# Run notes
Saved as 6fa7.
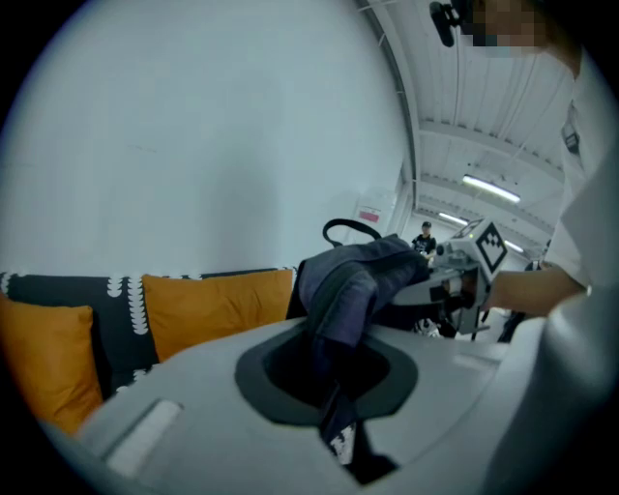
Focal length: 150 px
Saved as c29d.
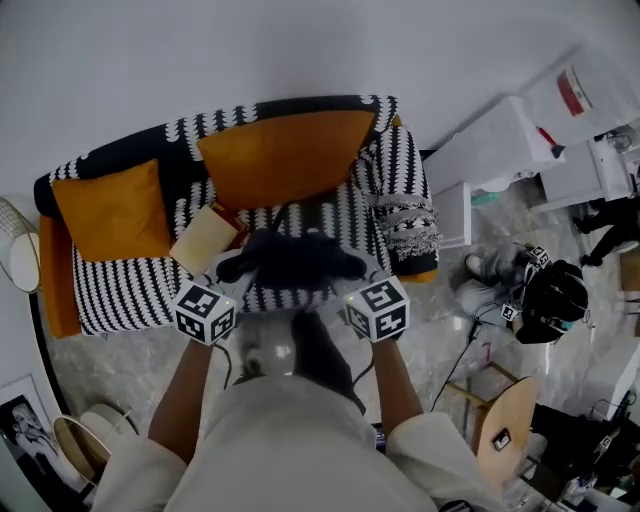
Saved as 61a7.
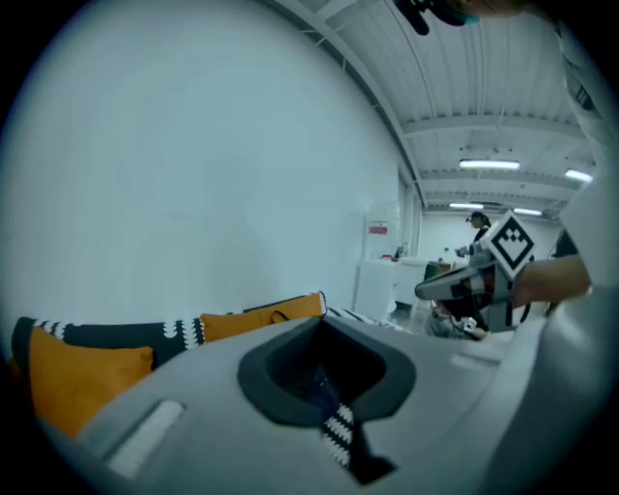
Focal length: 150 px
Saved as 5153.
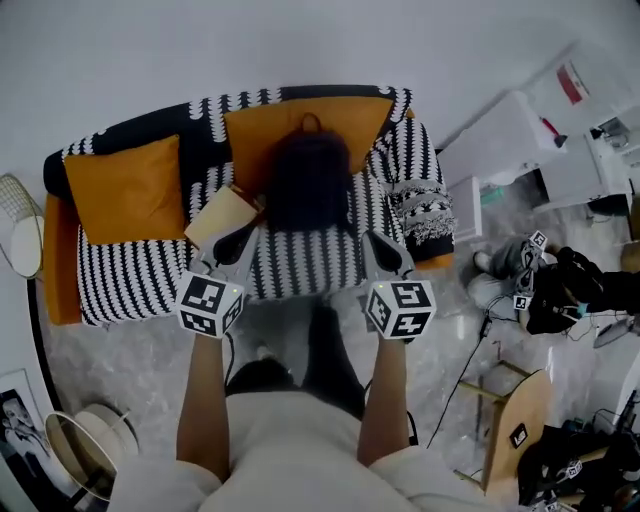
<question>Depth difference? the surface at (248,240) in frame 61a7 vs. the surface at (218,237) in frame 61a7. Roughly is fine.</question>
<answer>0.10 metres more distance.</answer>
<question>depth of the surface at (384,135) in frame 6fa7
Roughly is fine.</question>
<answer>That's 1.19 metres.</answer>
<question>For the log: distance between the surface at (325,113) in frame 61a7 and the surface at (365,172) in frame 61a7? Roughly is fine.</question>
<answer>Close to 0.65 metres.</answer>
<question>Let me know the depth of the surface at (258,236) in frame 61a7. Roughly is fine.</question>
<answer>Roughly 0.65 metres.</answer>
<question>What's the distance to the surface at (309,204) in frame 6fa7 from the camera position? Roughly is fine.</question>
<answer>Looks like 0.79 metres.</answer>
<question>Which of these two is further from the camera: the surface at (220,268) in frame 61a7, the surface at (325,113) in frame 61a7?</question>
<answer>The surface at (325,113) in frame 61a7 sits farther back.</answer>
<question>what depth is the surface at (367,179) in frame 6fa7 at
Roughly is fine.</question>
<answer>I'd estimate 1.16 metres.</answer>
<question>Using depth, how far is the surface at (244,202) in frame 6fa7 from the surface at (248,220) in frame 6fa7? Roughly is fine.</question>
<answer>roughly 0.08 metres</answer>
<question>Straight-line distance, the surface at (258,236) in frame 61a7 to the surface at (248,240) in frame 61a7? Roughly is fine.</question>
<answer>Roughly 0.06 metres.</answer>
